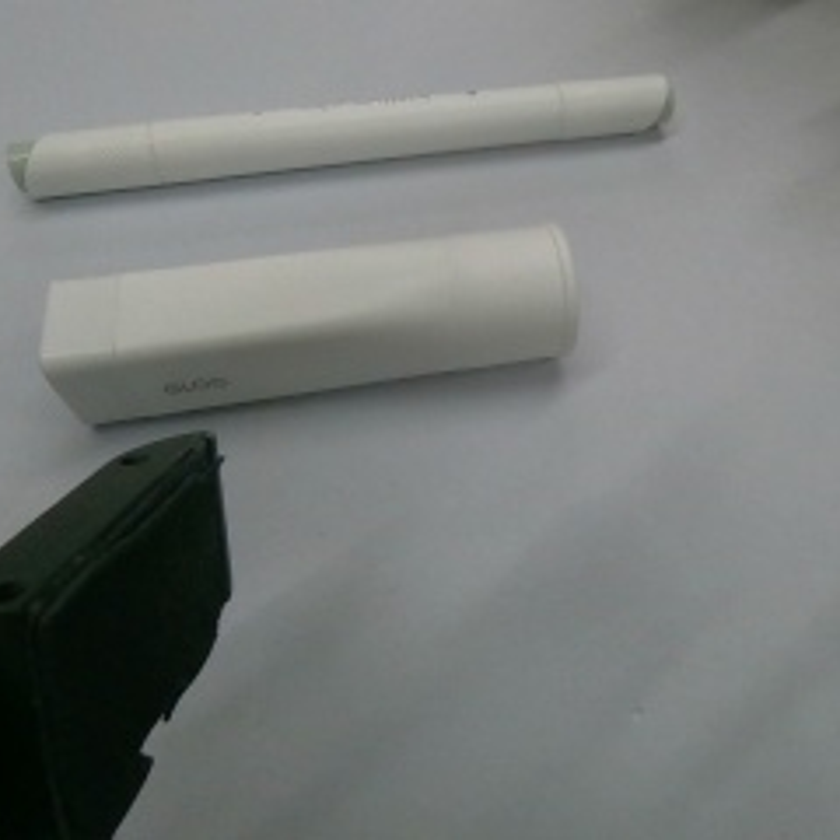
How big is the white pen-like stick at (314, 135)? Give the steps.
Physical size ≈ 14.3 cm
Edges: (13, 169), (670, 97)
Apparent size = √((670 − 13)² + (169 − 97)²) = 661 px
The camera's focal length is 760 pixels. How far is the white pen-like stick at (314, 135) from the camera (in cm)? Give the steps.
Distance from the camera = focal length × physical size / apparent size = 760 × 14.3 / 661 = 16.4 cm
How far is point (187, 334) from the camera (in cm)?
12.1
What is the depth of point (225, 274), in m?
0.127
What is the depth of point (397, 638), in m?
0.117
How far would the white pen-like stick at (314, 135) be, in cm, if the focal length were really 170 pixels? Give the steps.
Distance from the camera = focal length × physical size / apparent size = 170 × 14.3 / 661 = 3.7 cm
